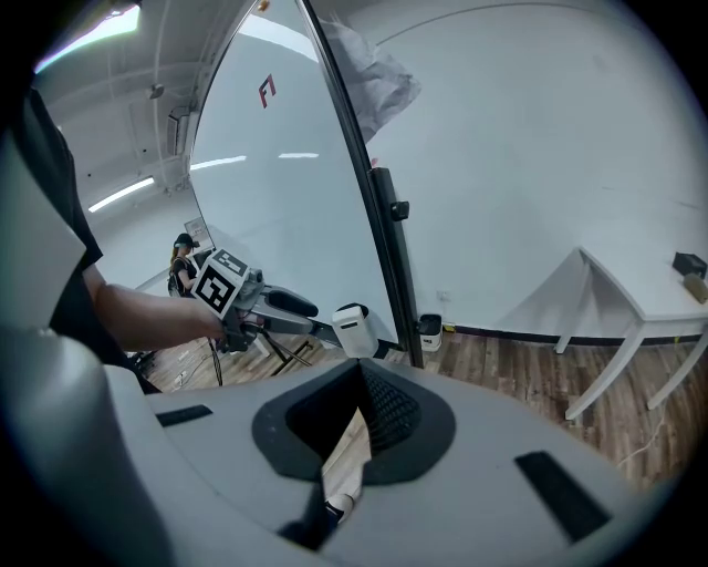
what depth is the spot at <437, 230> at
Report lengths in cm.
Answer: 98.2 centimetres
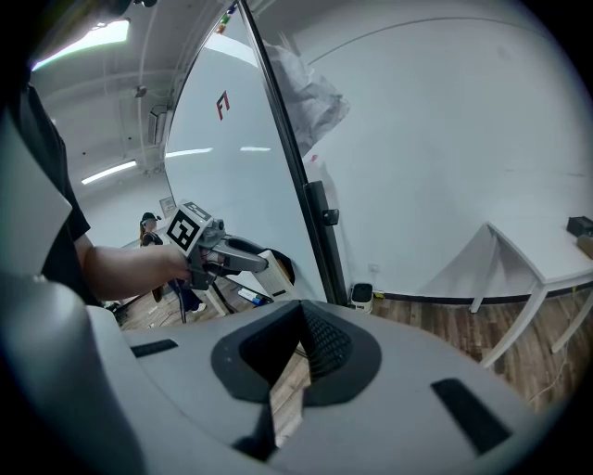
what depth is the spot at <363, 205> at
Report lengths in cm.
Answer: 98.9 centimetres
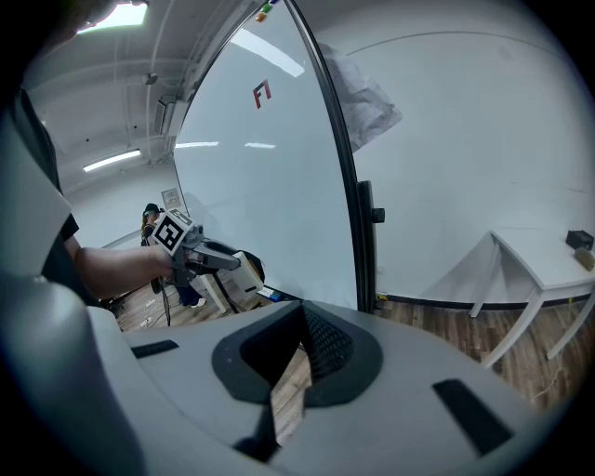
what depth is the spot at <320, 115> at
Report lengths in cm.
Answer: 19.3 centimetres
